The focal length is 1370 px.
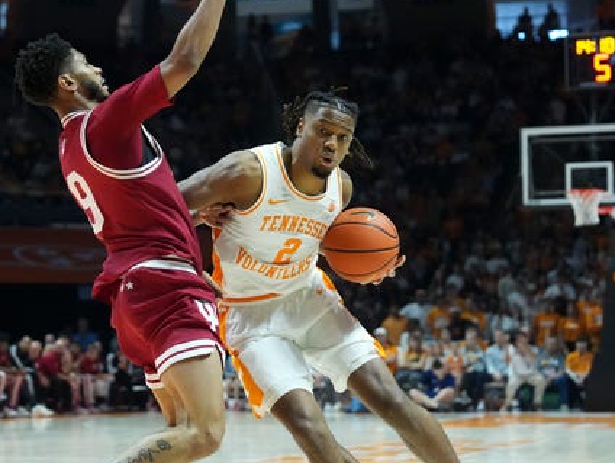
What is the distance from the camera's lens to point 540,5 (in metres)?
32.5

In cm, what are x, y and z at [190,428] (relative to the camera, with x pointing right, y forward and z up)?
(-40, 470, -68)

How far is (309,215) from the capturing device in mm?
5381

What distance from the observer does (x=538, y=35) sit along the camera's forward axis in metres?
30.1

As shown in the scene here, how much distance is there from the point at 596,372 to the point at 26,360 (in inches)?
314

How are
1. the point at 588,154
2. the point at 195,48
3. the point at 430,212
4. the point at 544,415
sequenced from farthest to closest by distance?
the point at 430,212
the point at 588,154
the point at 544,415
the point at 195,48

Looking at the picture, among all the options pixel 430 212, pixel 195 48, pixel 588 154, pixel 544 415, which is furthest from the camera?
pixel 430 212

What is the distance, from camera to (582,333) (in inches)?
790

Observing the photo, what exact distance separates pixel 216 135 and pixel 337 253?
78.5 ft

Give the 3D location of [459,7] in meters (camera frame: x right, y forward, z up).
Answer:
(3.50, 32.12, 5.16)

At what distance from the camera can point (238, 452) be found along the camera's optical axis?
11905 mm

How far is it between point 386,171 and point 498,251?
4.40 metres

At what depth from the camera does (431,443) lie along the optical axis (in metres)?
5.20

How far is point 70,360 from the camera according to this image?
783 inches

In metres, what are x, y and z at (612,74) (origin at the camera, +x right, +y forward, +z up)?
(3.96, 18.10, 2.03)

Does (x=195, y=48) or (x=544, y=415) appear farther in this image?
(x=544, y=415)

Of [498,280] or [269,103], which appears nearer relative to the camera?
[498,280]

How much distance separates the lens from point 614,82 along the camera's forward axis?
1811 cm

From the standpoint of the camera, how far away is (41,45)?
491 cm

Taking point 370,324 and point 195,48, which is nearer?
point 195,48

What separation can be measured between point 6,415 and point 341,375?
1416cm

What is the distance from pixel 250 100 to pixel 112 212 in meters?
25.5

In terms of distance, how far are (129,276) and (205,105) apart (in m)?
25.3
